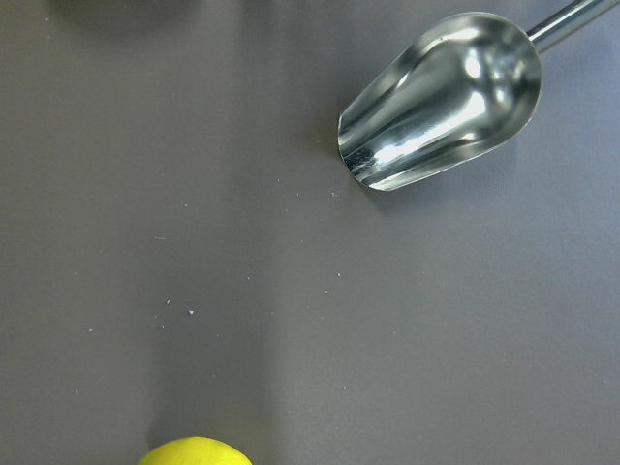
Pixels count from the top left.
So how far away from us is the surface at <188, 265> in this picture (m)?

0.350 metres

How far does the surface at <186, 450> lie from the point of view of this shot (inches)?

12.3 inches

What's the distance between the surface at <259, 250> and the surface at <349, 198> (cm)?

8.1 centimetres

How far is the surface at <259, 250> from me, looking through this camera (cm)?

35.0 centimetres

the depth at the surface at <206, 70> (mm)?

356 millimetres

